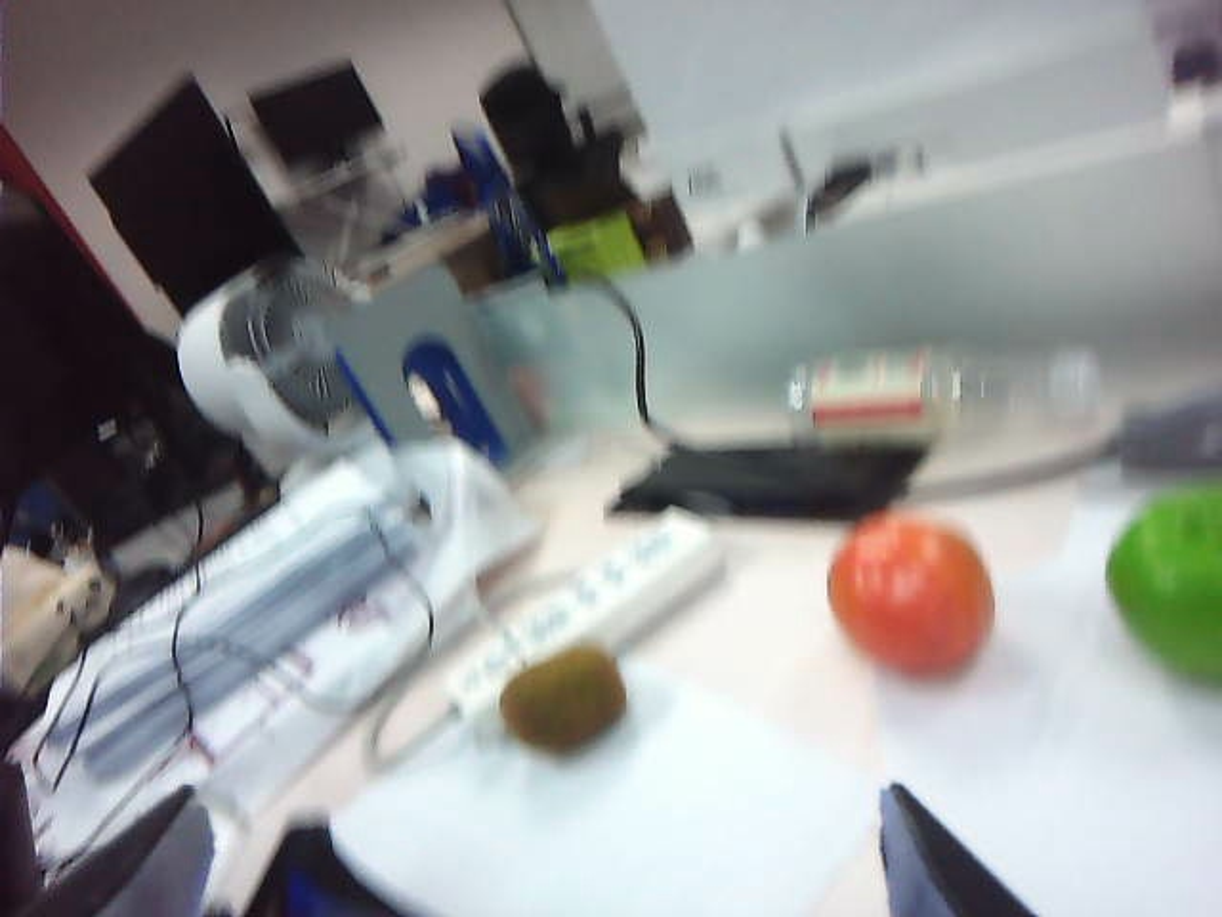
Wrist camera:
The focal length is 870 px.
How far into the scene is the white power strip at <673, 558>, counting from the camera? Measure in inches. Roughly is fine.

The white power strip at <673, 558> sits about 22 inches away.

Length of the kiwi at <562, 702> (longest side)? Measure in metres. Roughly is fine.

around 0.07 metres

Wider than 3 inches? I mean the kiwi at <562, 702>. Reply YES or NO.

NO

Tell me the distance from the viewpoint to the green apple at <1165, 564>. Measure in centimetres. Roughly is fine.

Around 33 centimetres.

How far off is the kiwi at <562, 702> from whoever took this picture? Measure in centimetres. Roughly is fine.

About 47 centimetres from the camera.

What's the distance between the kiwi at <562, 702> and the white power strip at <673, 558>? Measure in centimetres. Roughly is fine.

~13 centimetres

